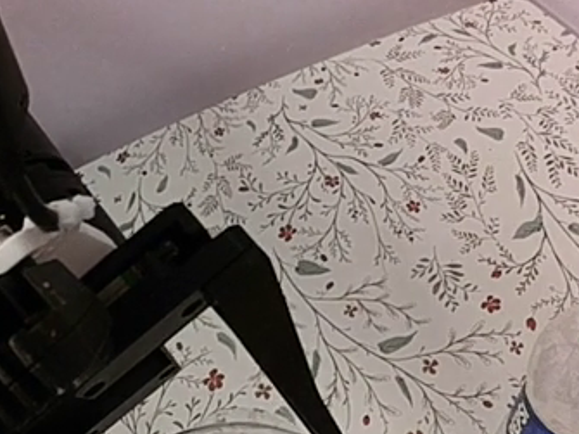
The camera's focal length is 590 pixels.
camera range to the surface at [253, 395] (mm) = 477
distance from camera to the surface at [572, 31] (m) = 0.71
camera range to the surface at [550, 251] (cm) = 51
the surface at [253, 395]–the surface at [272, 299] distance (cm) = 33
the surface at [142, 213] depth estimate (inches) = 25
